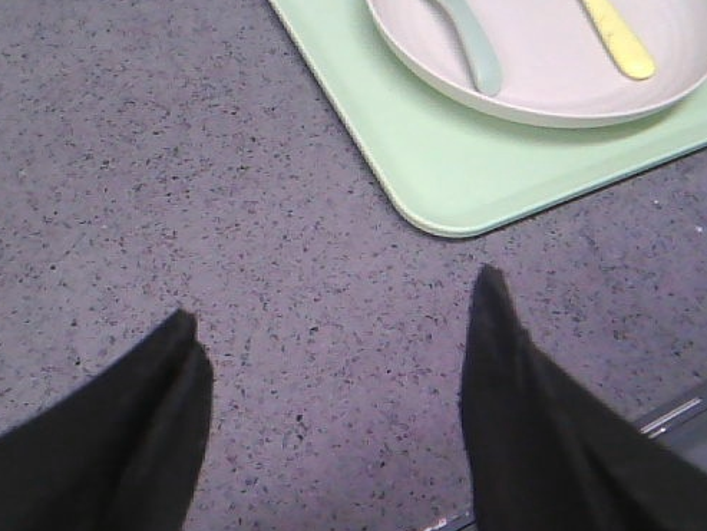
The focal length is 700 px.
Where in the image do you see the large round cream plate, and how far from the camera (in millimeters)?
(544, 15), 449 millimeters

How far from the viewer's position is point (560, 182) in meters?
0.380

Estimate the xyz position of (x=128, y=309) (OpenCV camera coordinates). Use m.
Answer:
(-0.104, 0.020, 0.327)

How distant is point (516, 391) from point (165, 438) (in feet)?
0.154

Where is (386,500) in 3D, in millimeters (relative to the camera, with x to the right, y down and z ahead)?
(13, 93, 291)

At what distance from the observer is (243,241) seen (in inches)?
13.79

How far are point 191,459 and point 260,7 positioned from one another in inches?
15.29

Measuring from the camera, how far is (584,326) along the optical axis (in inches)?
13.27

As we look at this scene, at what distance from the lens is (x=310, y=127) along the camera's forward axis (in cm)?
39.2

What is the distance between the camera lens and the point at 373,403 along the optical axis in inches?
12.23

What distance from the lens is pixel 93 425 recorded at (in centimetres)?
8.0

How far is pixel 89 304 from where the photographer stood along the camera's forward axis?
32.7 cm

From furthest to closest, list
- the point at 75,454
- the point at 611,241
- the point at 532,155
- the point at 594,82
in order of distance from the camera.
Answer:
the point at 594,82 → the point at 532,155 → the point at 611,241 → the point at 75,454

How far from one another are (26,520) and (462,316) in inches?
11.11

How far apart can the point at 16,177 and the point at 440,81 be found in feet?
0.754

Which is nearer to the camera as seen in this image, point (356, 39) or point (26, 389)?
point (26, 389)

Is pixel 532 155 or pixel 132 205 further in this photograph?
pixel 532 155

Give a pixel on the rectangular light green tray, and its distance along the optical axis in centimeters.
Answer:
[364, 66], 41.5 centimeters

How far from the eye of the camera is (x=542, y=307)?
341 mm
